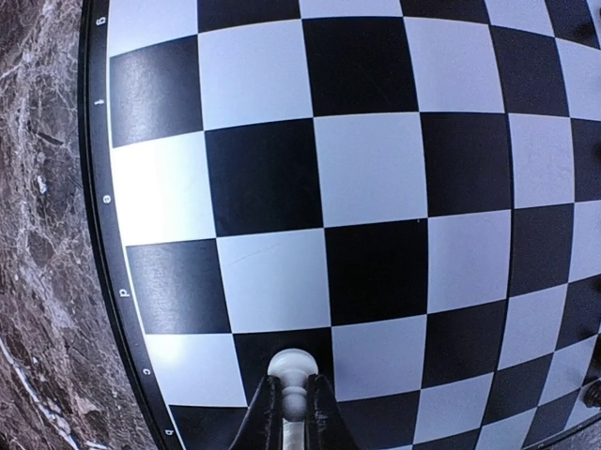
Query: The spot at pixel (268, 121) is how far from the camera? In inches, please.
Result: 3.4 in
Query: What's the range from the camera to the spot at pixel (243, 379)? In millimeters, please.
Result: 101 mm
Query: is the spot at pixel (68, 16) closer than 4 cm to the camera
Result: no
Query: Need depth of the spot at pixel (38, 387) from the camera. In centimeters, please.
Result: 12.7 cm
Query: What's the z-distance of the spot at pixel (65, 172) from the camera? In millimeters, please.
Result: 108 mm
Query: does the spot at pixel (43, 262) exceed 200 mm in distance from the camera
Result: no
